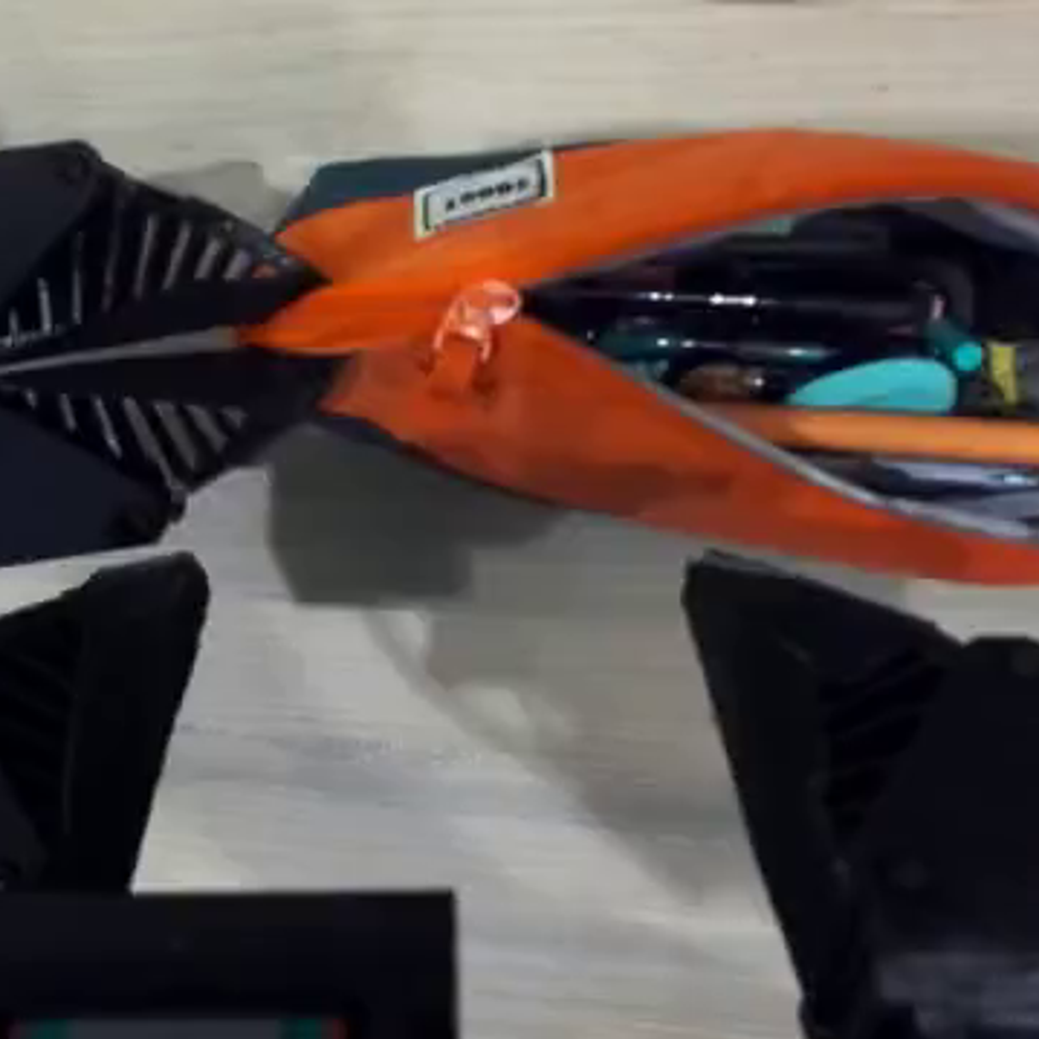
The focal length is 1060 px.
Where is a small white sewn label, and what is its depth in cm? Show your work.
Pixel: (499, 189)
Edges: (415, 214), (554, 173)
Size in pixels = sqrt((554 - 415)^2 + (214 - 173)^2) = 145 px
Real size ≈ 3.6 cm
Distance from the camera = focal length * real size / size in pixels = 1060 * 3.6 / 145 = 26.3 cm
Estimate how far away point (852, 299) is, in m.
0.270
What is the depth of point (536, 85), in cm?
30.0
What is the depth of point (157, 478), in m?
0.235
